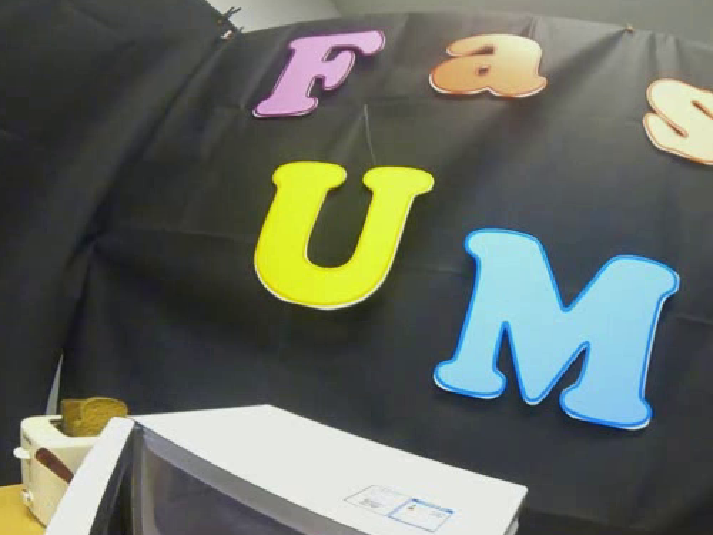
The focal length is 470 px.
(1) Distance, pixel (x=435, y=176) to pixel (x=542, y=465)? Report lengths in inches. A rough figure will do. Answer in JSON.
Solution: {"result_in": 23}
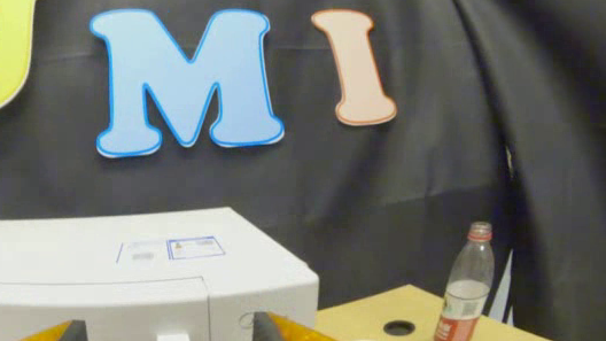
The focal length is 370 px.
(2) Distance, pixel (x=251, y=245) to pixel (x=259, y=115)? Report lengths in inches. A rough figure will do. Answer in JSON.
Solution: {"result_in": 17}
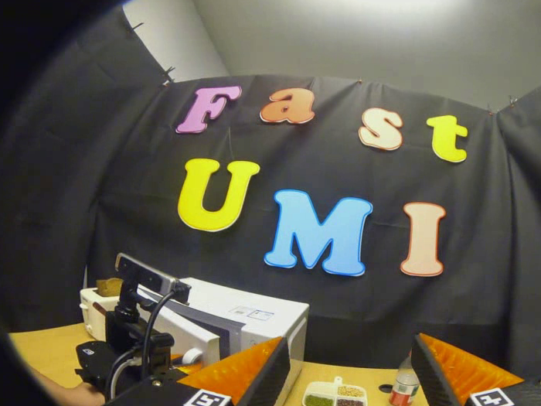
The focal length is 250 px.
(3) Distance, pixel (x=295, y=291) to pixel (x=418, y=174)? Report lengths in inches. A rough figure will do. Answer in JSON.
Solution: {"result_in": 25}
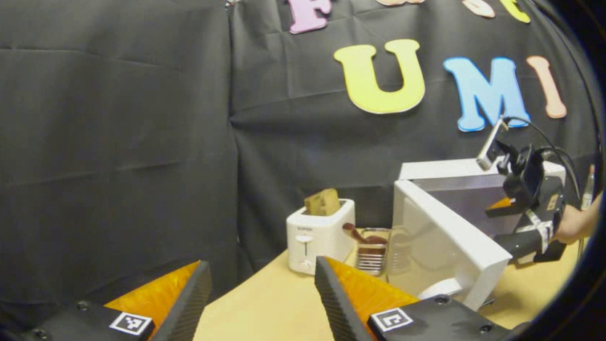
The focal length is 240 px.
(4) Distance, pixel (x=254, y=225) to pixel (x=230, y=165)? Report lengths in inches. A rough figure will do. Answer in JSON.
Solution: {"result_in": 13}
